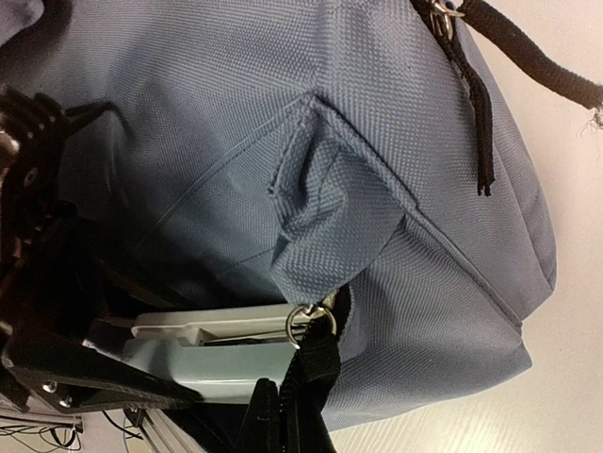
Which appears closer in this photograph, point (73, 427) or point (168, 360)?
point (168, 360)

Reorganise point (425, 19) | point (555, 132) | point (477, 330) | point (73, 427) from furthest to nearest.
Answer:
1. point (73, 427)
2. point (555, 132)
3. point (477, 330)
4. point (425, 19)

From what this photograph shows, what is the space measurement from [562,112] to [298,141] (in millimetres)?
289

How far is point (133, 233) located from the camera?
0.556 feet

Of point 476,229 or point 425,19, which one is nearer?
point 425,19

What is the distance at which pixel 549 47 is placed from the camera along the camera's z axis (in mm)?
221

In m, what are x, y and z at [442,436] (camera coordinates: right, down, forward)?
(0.115, 0.162, 0.198)

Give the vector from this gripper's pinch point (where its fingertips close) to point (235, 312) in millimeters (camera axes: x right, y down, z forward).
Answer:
(-27, -16, 35)

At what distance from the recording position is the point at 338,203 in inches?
3.04

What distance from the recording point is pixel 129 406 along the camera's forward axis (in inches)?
4.87

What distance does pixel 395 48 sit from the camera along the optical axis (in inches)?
2.46

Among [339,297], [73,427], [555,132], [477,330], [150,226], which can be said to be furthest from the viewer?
[73,427]

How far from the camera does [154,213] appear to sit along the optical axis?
14.9cm

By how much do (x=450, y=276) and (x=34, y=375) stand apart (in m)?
0.156

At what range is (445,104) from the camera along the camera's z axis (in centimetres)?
7.0

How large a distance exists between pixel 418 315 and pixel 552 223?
18.5cm

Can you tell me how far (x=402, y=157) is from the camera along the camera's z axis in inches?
2.99

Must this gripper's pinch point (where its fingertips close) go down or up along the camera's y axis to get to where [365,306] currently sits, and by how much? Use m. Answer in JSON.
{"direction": "up", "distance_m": 0.026}

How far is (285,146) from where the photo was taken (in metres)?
0.086

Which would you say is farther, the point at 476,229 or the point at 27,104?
the point at 476,229

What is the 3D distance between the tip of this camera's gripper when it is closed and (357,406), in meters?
0.045

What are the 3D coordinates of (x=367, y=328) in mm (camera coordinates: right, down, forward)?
(26, 36, 109)

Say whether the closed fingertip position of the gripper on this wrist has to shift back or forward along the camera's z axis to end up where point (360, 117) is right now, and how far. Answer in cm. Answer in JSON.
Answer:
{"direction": "back", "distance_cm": 2.2}

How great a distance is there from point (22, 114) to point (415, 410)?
29.3cm

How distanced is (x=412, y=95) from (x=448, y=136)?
16 mm

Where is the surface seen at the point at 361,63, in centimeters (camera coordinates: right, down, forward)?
(1.5, -3.7, 6.5)
